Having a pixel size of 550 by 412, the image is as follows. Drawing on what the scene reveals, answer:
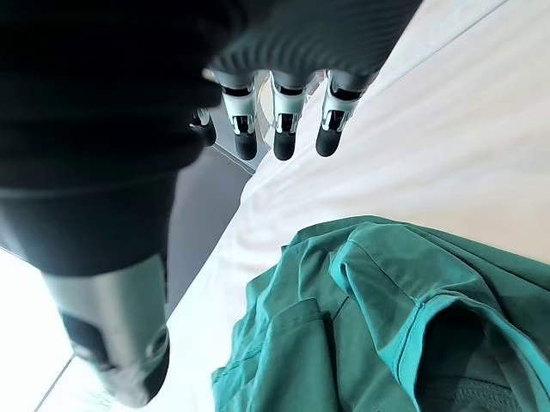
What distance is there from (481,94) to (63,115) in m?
0.368

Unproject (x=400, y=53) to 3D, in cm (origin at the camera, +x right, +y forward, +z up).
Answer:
(24.0, 46.9, 29.5)

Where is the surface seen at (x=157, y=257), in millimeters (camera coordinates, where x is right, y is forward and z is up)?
(-29, 68, -11)

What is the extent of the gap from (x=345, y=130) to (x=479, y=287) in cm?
39.5

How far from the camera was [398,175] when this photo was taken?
326 millimetres

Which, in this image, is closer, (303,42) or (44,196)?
(44,196)

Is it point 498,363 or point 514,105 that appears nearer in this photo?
point 498,363

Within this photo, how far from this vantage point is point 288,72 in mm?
82

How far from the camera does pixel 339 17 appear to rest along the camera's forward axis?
0.207ft

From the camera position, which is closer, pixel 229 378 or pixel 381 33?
pixel 381 33

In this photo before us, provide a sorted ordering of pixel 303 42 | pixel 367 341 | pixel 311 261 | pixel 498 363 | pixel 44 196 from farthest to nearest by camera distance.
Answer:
pixel 311 261 → pixel 367 341 → pixel 498 363 → pixel 303 42 → pixel 44 196

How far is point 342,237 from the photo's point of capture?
0.315m

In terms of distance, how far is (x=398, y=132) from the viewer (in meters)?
0.368

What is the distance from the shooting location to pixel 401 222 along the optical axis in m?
0.271

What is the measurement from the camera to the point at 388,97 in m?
0.434

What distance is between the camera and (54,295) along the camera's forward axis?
0.062 metres

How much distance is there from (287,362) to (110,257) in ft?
0.739

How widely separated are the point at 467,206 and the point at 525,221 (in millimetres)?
48

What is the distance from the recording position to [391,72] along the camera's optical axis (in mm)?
464

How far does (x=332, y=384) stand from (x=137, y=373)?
0.187 m

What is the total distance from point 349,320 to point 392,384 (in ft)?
0.206

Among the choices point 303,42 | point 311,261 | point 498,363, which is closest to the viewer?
point 303,42

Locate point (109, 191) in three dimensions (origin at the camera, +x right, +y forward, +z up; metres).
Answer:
(-0.032, 0.053, 0.005)
